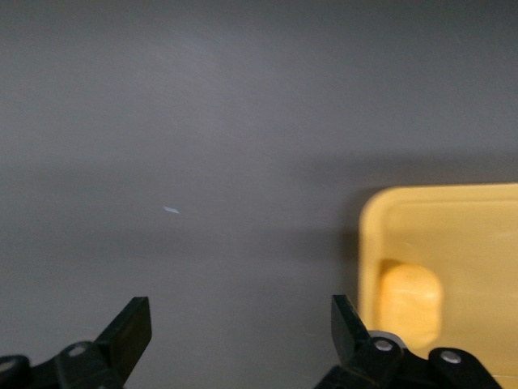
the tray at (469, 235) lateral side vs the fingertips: Right.
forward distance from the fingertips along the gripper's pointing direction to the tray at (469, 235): 16.1 centimeters.
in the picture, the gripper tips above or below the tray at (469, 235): Below.
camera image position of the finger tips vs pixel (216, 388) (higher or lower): Higher.
